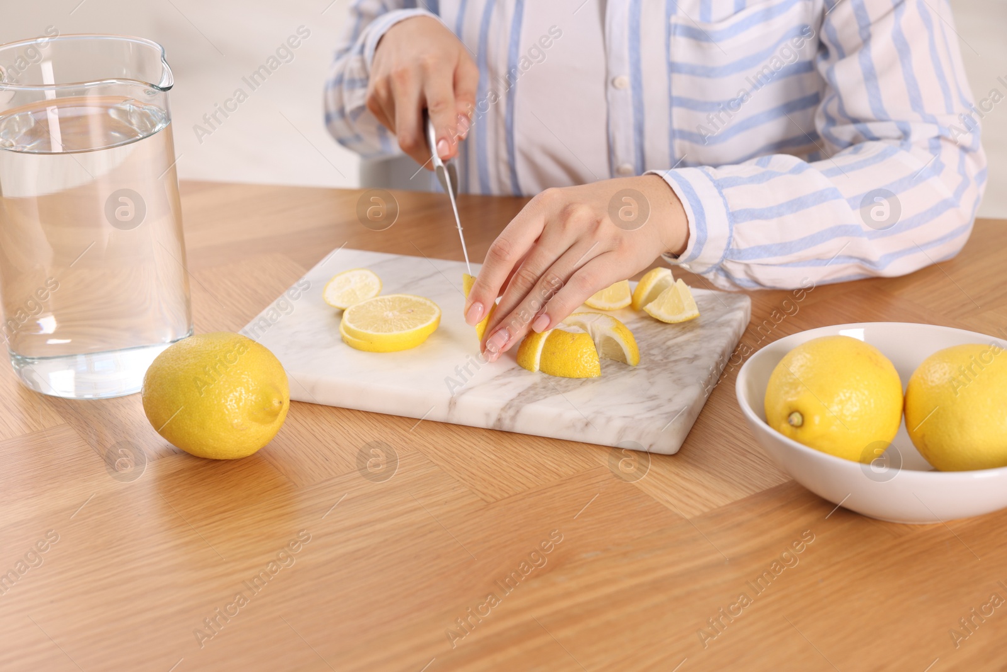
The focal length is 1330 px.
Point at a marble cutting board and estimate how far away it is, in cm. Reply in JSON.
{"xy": [500, 386], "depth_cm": 79.1}
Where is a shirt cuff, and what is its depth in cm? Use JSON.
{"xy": [700, 218], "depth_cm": 88.2}
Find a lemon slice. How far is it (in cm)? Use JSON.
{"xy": [391, 322], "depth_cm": 84.2}
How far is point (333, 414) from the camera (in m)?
0.796
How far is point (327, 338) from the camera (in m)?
0.858
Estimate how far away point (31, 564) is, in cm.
67.3
